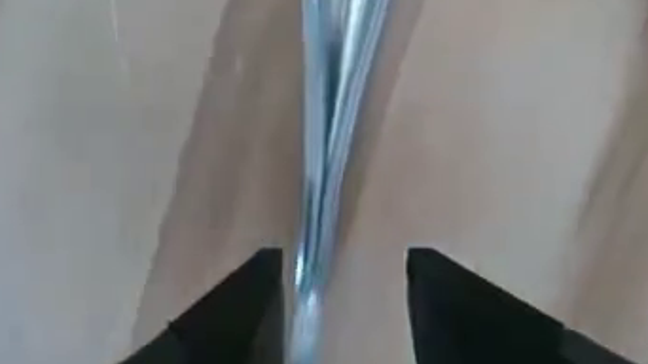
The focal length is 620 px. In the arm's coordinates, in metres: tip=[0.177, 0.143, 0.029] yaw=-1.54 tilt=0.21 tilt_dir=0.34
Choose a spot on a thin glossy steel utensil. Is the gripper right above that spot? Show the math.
Thin glossy steel utensil: at (336, 114)
Spot straight below the gripper: (351, 222)
Error right in the picture ~ -0.003 m
Error up in the picture ~ 0.026 m
Picture right, in the arm's axes = (cos(yaw), sin(yaw)) = (cos(-1.54), sin(-1.54)) = (0.031, -1.000)
Picture up, in the arm's axes = (-sin(yaw), cos(yaw)) = (1.000, 0.031)
Move = error right * picture right + error up * picture up = -0.003 * (0.031, -1.000) + 0.026 * (1.000, 0.031) = (0.026, 0.004) m
New position = tip + move = (0.177, 0.143) + (0.026, 0.004) = (0.203, 0.147) m
Distance to move = sqrt(0.026**2 + 0.004**2) = 0.026 m
Lined up (within 0.02 m)? 0.026 >= 0.02, so no
